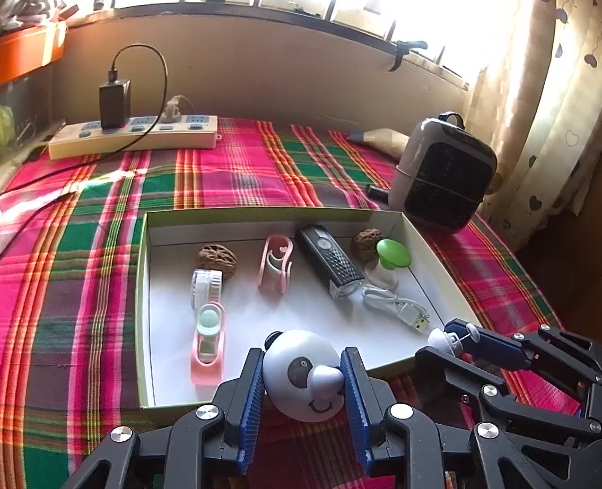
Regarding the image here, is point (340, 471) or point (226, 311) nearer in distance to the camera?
point (340, 471)

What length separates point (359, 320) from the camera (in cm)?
21.5

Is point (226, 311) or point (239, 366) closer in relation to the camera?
point (239, 366)

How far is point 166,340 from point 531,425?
0.203 m

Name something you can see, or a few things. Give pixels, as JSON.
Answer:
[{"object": "box", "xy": [143, 320]}]

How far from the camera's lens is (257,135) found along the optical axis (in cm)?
44.4

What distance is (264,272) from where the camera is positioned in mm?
215

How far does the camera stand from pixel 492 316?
261 millimetres

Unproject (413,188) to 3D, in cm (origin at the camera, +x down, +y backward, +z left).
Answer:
(-6.5, -31.0, -12.6)

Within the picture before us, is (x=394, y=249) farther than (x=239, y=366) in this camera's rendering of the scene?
Yes

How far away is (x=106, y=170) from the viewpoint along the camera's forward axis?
0.289m

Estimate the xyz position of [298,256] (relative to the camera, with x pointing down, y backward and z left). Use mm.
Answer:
(10, -249, 2)

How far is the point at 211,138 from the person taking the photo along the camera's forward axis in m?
0.362

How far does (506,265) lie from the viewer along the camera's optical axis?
359 mm

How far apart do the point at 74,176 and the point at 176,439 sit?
13.75 inches

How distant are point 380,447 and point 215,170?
0.319m

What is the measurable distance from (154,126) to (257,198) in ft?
0.651

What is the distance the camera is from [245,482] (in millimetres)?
114
